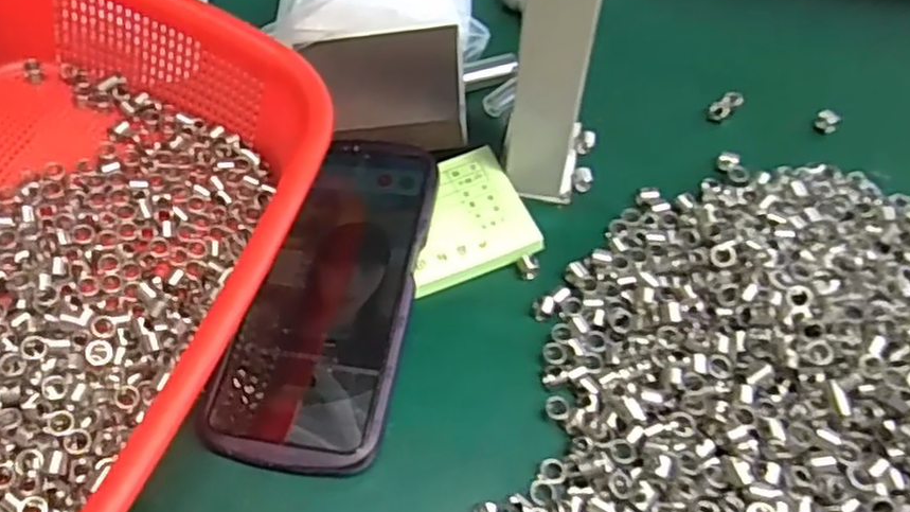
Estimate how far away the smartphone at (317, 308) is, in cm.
34.7
